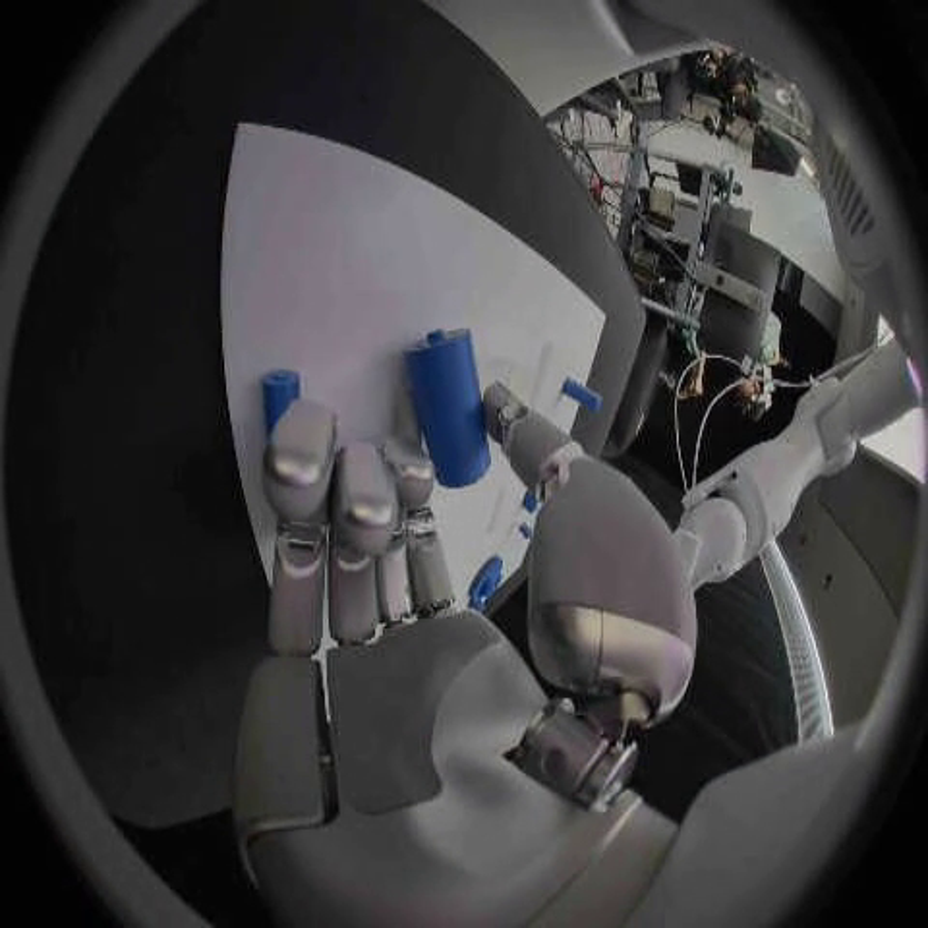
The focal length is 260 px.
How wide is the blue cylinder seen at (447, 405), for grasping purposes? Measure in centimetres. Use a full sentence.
A grasp on the blue cylinder seen at (447, 405) requires a jaw opening of about 3.2 centimetres.
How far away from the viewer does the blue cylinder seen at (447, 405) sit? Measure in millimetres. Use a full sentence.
The blue cylinder seen at (447, 405) has a depth from the camera of 119 millimetres.
